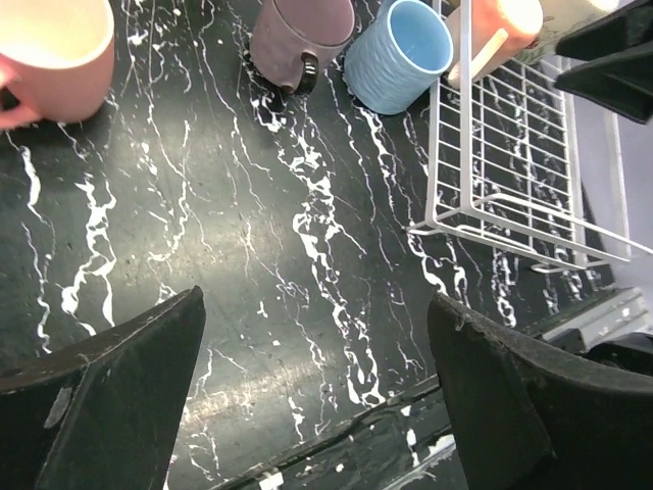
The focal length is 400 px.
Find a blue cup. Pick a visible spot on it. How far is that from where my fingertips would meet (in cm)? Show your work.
Where the fingertips would meet: pixel (314, 298), depth: about 14.9 cm
Blue cup: pixel (398, 52), depth: about 41.2 cm
Ahead = object depth - fingertip depth = 41.2 - 14.9 = 26.3 cm
Right of the fingertips: about 8.4 cm
Down from the fingertips: about -22.1 cm
Total distance = sqrt(ahead^2 + right^2 + down^2) = sqrt(26.3^2 + 8.4^2 + (-22.1)^2) = 35.4 cm
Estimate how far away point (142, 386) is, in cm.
9.8
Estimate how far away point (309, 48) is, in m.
0.368
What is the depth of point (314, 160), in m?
0.441
